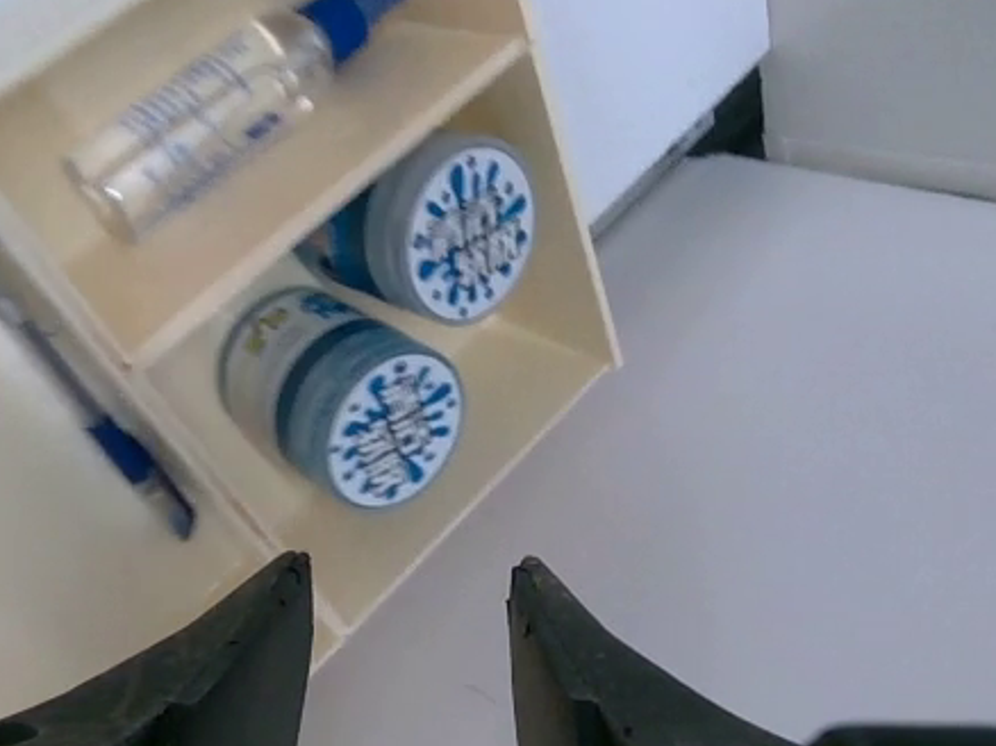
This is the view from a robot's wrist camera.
Q: How far from the camera would you say the blue cap at <344, 12> is? Use centimeters. Number only.
A: 29.1
Q: How far from the camera would you say the blue-capped bottle at <237, 96> is? Use centimeters. Number only.
A: 27.8
Q: side-to-side offset of the blue cap at <344, 12> from fingertips
Use centimeters.
A: 2.8 to the left
Q: How far to the side of the end effector does the blue-capped bottle at <237, 96> lie? Use centimeters.
A: 6.0 to the left
